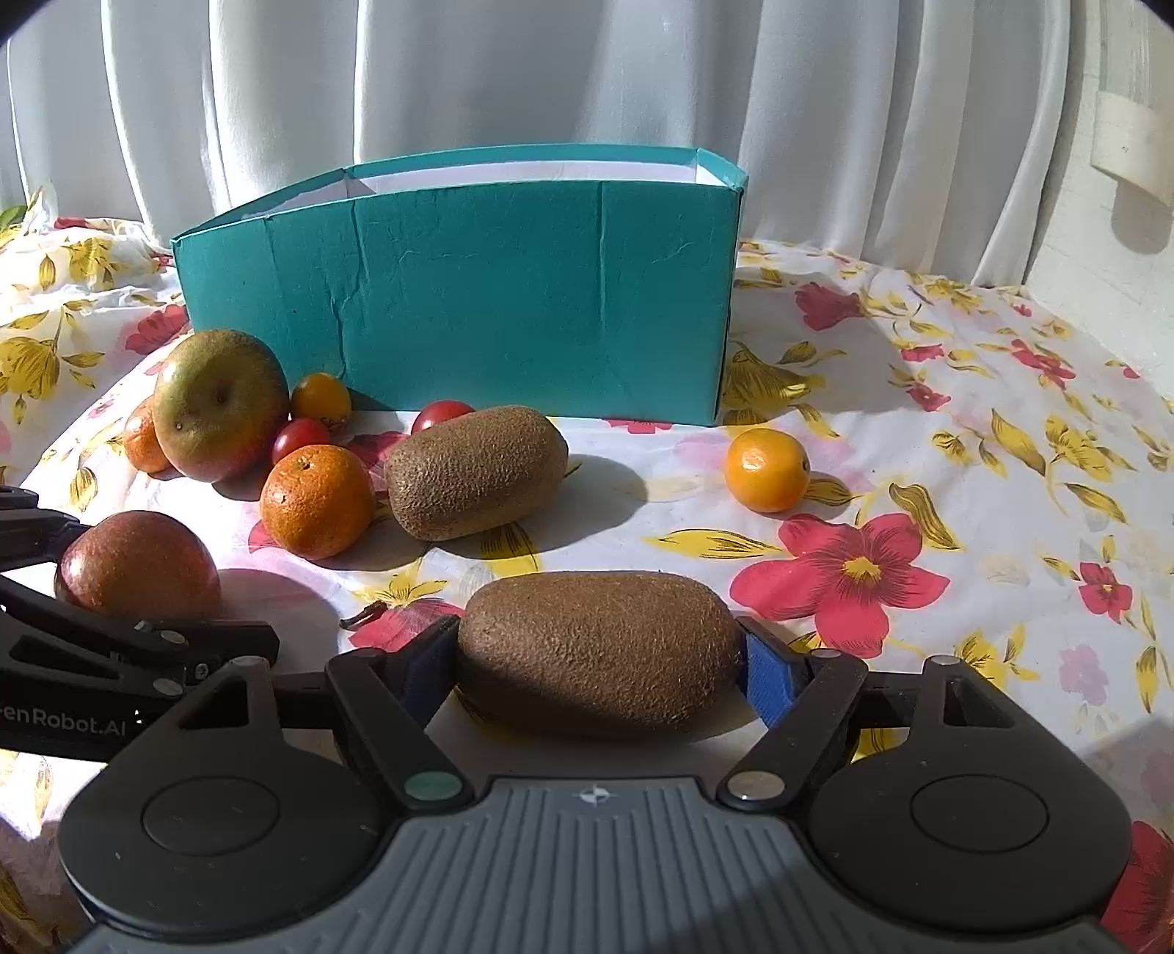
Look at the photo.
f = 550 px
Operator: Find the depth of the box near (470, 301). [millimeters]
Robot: The camera is 224 mm from the box near (470, 301).
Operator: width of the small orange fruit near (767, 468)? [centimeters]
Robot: I'd put it at 3.4 cm.
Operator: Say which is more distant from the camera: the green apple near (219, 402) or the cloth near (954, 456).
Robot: The cloth sits farther back.
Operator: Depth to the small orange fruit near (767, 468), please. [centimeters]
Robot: Somewhere near 19.3 cm.
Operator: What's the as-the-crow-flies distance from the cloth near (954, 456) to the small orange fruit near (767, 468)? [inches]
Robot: About 5.1 in apart.
